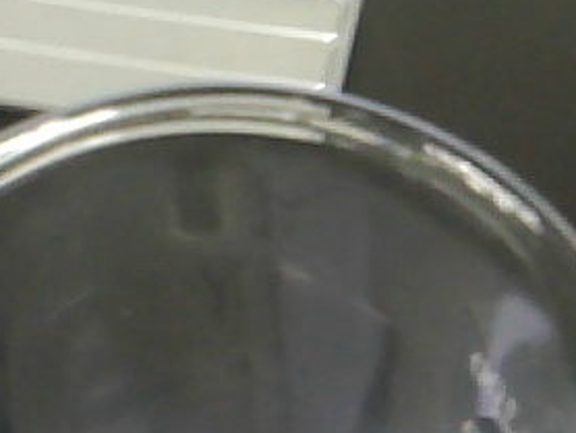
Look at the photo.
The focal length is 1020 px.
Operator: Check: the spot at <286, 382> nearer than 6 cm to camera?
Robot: No.
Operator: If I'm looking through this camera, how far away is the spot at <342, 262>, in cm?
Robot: About 11.3 cm.
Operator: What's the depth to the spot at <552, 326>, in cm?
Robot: About 10.0 cm.
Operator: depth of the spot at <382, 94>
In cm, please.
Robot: About 52.1 cm.
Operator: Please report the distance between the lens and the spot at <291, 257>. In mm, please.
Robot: About 114 mm.
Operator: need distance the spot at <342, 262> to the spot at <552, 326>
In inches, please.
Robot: About 0.9 in.
